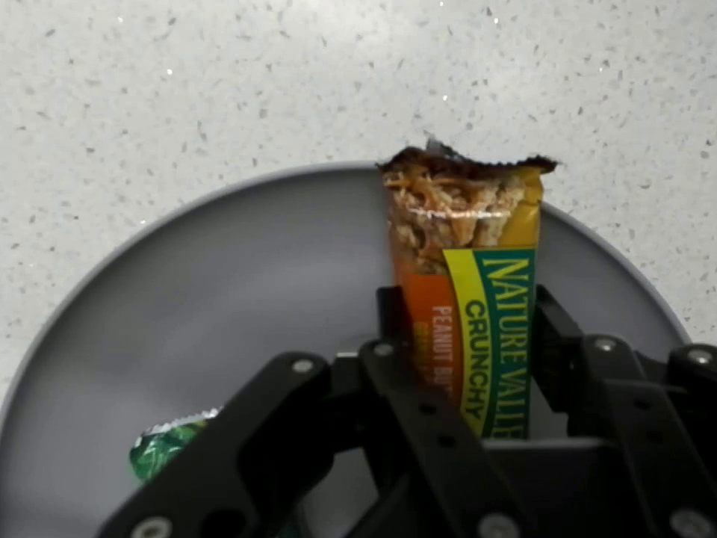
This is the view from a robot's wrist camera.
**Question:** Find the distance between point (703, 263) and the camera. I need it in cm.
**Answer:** roughly 20.0 centimetres

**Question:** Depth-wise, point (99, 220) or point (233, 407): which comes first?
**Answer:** point (233, 407)

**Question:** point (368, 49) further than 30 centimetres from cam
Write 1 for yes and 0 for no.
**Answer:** 0

